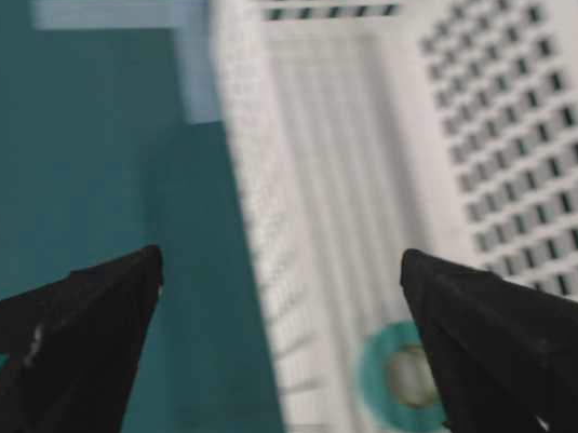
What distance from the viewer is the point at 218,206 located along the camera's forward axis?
0.353m

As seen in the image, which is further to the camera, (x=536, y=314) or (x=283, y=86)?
(x=283, y=86)

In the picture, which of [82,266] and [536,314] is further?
[82,266]

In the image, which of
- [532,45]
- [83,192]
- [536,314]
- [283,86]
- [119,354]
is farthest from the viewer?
[283,86]

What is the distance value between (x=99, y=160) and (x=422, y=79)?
179 mm

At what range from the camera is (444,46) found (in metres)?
0.367

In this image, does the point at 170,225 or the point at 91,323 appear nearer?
the point at 91,323

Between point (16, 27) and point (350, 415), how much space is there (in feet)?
0.838

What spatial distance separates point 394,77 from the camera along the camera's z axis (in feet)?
1.299

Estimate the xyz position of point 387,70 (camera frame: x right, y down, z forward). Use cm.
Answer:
(5.5, -8.1, 39.6)

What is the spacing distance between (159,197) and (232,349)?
8.3 centimetres

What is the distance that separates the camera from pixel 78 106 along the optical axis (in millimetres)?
352

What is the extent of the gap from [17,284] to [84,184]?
5.8 centimetres

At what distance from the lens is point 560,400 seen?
0.289 feet

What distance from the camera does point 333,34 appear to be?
1.292 ft

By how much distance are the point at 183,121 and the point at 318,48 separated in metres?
0.088

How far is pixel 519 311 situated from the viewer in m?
0.107

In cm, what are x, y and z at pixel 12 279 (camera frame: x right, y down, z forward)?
(-12.7, 2.9, 32.0)

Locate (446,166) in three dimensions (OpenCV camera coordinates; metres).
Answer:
(0.084, -0.026, 0.377)

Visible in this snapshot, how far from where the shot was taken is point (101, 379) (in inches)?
4.90

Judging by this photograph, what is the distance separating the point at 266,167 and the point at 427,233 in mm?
131

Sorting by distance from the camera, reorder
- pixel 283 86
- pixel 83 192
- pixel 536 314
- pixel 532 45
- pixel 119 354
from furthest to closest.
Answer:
pixel 283 86
pixel 83 192
pixel 532 45
pixel 119 354
pixel 536 314

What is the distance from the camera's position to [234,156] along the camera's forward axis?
361 millimetres
